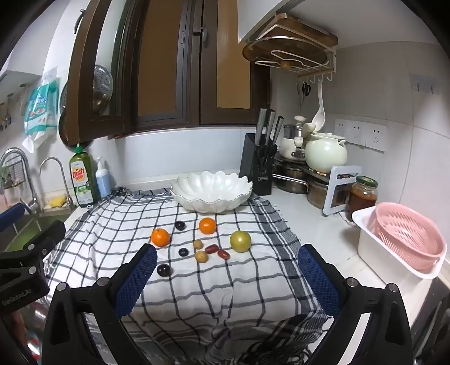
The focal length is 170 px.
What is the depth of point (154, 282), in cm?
28.1
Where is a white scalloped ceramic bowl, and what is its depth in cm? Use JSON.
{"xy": [204, 193], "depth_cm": 66.9}
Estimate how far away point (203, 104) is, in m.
0.709
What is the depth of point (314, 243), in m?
0.391
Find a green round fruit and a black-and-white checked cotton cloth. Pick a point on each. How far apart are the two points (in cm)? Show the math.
Green round fruit: pixel (239, 240), depth ≈ 36.2 cm
Black-and-white checked cotton cloth: pixel (247, 308), depth ≈ 23.7 cm
Offset in the image plane ≈ 8.9 cm
Depth offset = 36.2 - 23.7 = 12.5 cm
Distance = sqrt(offset in the image plane^2 + depth offset^2) = sqrt(8.9^2 + 12.5^2) = 15.3 cm
